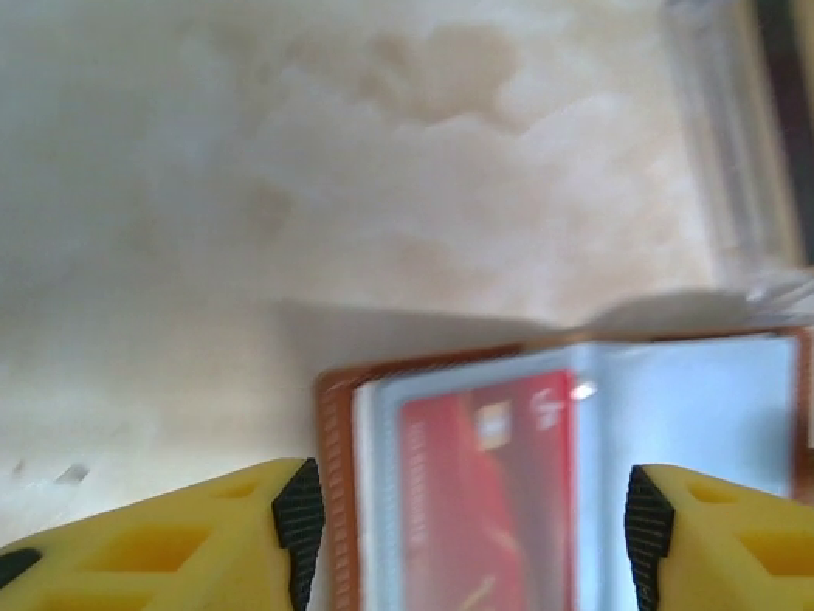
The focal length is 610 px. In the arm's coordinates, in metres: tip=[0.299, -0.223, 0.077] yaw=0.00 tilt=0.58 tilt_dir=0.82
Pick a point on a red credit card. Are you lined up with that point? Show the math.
Red credit card: at (486, 450)
Spot straight below the gripper: (369, 396)
Error right in the picture ≈ 0.030 m
Error up in the picture ≈ -0.016 m
Picture right, in the arm's axes = (cos(yaw), sin(yaw)) = (cos(0.00), sin(0.00)) = (1.000, 0.000)
Picture up, in the arm's axes = (-sin(yaw), cos(yaw)) = (0.000, 1.000)
Move = error right × picture right + error up × picture up = 0.030 × (1.000, 0.000) + (-0.016) × (0.000, 1.000) = (0.030, -0.016) m
Goal = tip + move = (0.299, -0.223) + (0.030, -0.016) = (0.329, -0.239) m
Length of the move = √(0.030² + (-0.016)²) = 0.034 m
Lined up (within 0.02 m)? 0.034 ≥ 0.02, so no
